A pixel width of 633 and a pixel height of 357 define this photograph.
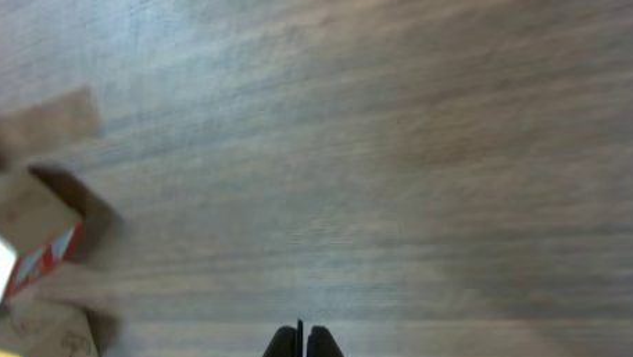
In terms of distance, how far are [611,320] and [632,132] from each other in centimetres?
4.9

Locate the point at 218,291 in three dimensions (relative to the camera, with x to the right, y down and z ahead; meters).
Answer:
(-0.034, 0.039, 0.155)

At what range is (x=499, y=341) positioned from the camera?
128mm

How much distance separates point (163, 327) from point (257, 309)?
45 mm

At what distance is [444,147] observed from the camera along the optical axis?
113 millimetres

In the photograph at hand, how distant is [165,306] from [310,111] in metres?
0.097

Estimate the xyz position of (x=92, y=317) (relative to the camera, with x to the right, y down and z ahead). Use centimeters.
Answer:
(-9.3, 5.8, 18.3)

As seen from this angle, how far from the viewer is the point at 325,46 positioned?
0.372 ft

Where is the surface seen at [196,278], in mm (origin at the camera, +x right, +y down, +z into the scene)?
(-42, 35, 156)

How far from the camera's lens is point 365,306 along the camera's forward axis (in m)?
0.138

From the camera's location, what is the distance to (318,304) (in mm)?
143

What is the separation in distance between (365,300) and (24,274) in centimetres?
11.6

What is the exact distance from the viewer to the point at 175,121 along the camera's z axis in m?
0.136

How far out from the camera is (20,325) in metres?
0.175

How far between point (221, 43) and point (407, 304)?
9.1cm

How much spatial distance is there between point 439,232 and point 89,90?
4.54 inches

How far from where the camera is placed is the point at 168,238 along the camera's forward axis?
0.153m

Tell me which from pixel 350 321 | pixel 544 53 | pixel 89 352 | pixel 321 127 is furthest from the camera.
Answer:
pixel 89 352

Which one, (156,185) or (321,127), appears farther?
(156,185)

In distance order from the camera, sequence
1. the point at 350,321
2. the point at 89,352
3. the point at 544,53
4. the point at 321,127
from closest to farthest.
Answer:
the point at 544,53 < the point at 321,127 < the point at 350,321 < the point at 89,352

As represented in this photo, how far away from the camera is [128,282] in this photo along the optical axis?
16.8 cm

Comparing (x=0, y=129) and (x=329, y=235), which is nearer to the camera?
(x=329, y=235)
